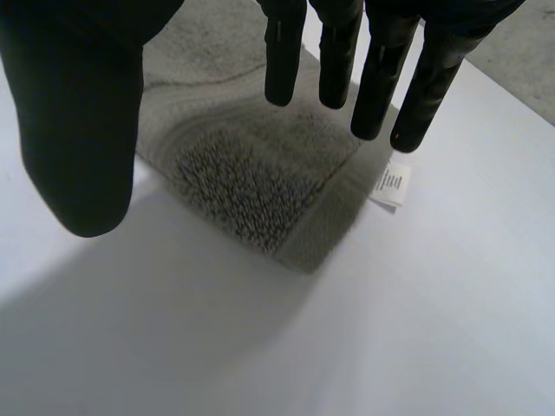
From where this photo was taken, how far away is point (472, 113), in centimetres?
47.9 centimetres
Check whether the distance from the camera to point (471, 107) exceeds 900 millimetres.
nope
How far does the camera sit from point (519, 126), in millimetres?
514 millimetres
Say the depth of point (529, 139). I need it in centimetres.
50.3 centimetres
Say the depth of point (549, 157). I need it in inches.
19.6 inches
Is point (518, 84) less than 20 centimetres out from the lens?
nope
